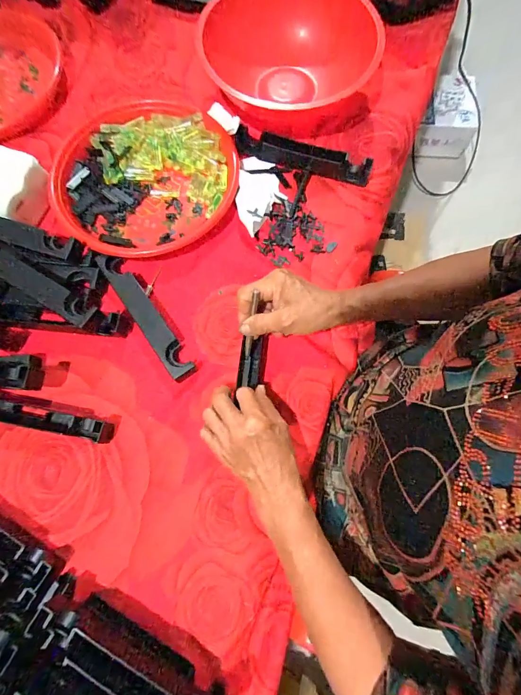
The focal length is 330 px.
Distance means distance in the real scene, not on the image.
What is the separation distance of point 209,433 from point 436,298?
0.897 ft

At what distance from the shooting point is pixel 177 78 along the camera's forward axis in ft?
1.745

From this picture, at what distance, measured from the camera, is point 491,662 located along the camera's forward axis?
6.61 inches

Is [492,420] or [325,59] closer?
[492,420]

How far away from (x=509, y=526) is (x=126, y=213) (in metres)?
0.514

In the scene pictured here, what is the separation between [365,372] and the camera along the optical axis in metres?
0.407

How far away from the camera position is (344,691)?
0.266 m

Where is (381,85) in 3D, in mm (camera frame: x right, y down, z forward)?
(196, -423, 538)

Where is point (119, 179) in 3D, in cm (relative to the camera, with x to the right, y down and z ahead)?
(-20.0, -23.9, 47.2)

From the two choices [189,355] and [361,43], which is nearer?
[189,355]

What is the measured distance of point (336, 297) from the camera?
34.3 centimetres

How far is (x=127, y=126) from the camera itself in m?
0.492

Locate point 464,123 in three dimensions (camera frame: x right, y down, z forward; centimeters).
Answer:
(61.1, -67.1, 99.5)

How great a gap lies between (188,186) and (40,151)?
0.252 metres

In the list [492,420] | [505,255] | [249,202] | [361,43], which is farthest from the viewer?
[361,43]

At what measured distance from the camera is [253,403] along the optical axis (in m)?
0.332

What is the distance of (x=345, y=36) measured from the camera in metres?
0.513

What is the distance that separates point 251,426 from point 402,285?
0.719 feet

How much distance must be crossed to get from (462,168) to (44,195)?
4.036 feet

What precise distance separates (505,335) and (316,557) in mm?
245

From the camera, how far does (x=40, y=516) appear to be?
1.172ft

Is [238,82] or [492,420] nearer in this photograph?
[492,420]

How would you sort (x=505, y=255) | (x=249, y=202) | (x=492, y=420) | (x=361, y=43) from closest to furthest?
(x=492, y=420) < (x=505, y=255) < (x=249, y=202) < (x=361, y=43)
